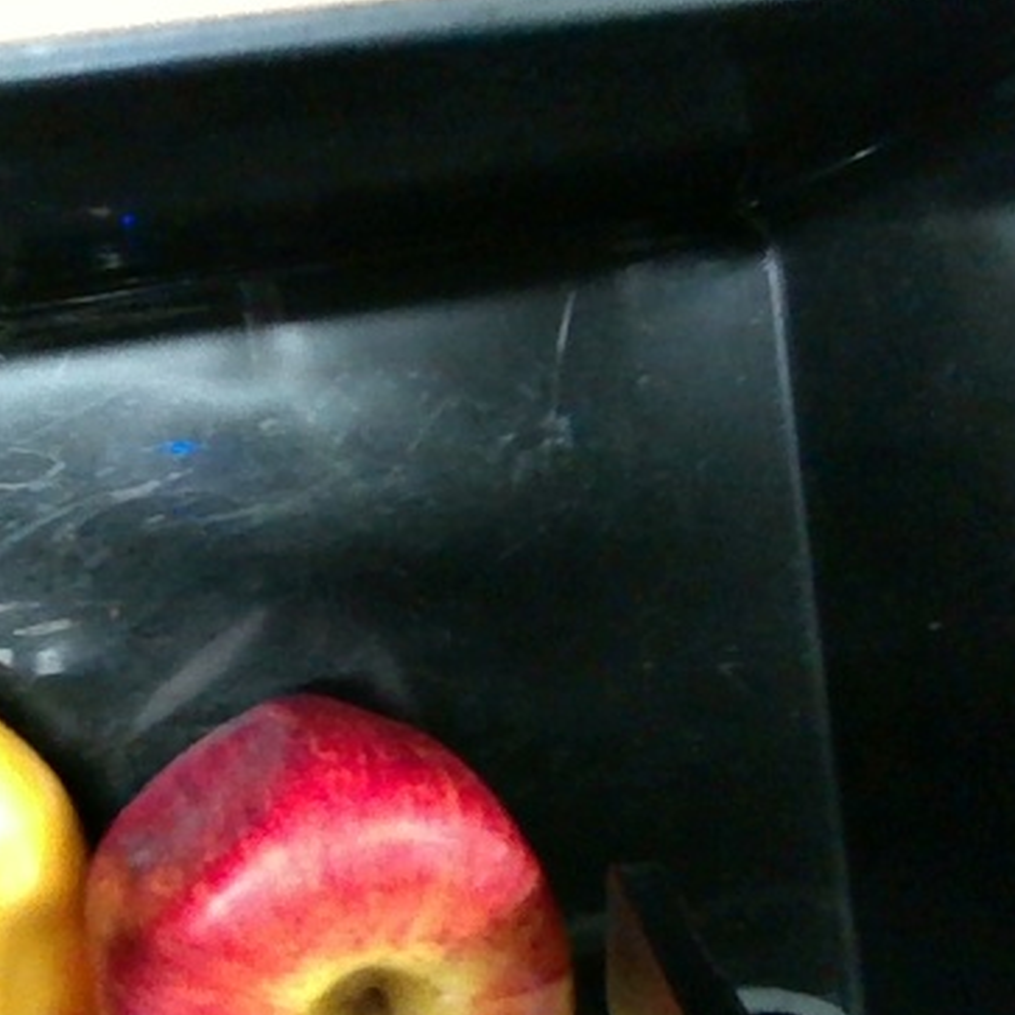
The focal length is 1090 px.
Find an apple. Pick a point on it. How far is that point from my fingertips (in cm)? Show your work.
Where the fingertips would meet: at (293, 891), depth ≈ 16.4 cm
Apple: at (331, 946), depth ≈ 13.9 cm
Ahead = object depth - fingertip depth = 13.9 - 16.4 = -2.5 cm
Right of the fingertips ≈ 0.7 cm
Down from the fingertips ≈ -0.2 cm
Total distance = sqrt(ahead^2 + right^2 + down^2) = sqrt((-2.5)^2 + 0.7^2 + (-0.2)^2) = 2.6 cm
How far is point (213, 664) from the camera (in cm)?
19.8
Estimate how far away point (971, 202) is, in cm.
16.1
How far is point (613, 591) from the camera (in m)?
0.21
